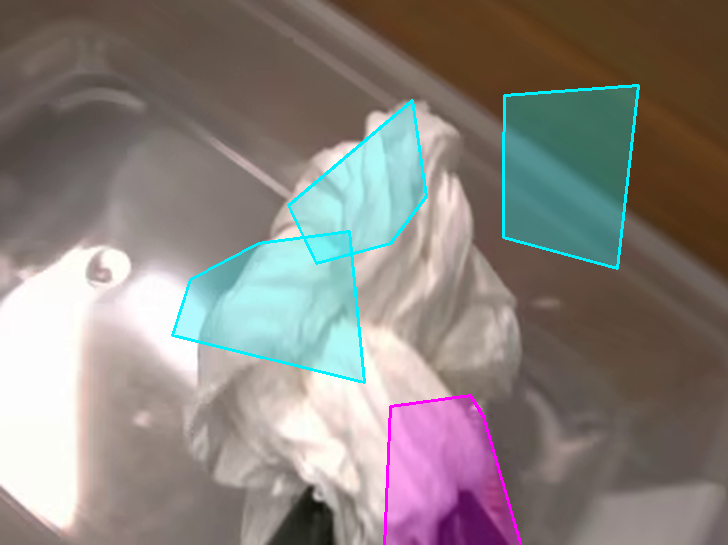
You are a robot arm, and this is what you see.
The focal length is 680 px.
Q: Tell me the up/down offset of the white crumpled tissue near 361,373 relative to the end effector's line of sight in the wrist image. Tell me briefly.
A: Should be 22 millimetres up.
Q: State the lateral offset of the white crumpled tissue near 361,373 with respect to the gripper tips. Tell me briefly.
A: Should be 4 millimetres to the left.
